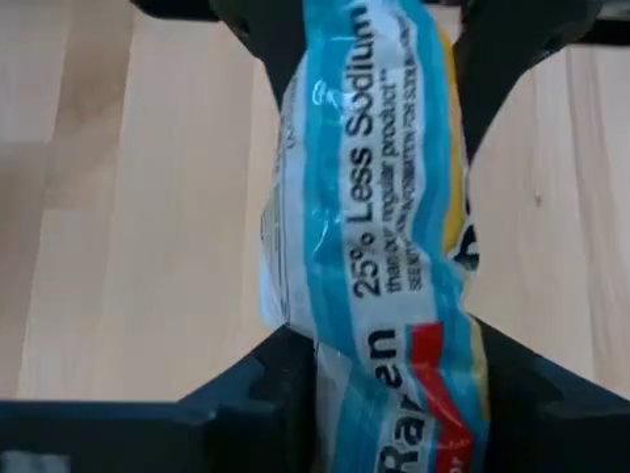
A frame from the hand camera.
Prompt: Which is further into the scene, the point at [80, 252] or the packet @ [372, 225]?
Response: point at [80, 252]

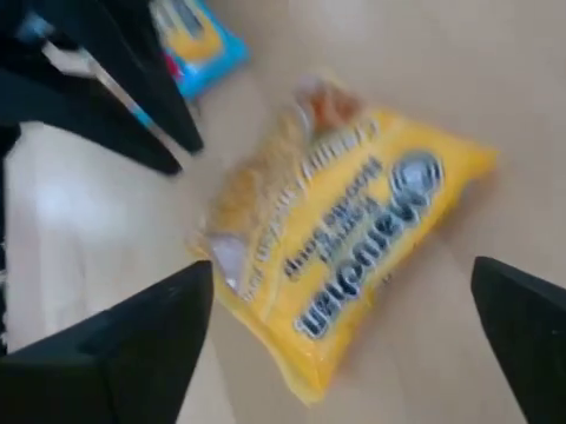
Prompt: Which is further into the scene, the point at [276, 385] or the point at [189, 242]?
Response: point at [189, 242]

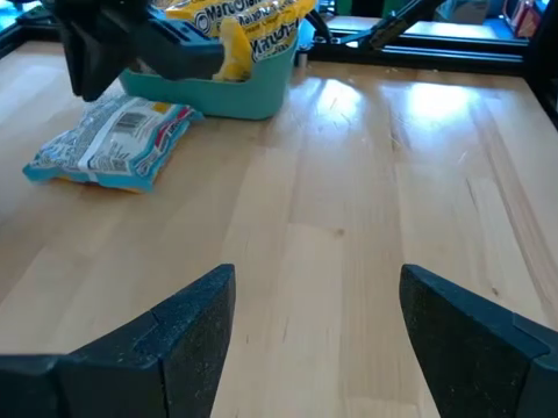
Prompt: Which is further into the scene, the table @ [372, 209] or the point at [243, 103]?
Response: point at [243, 103]

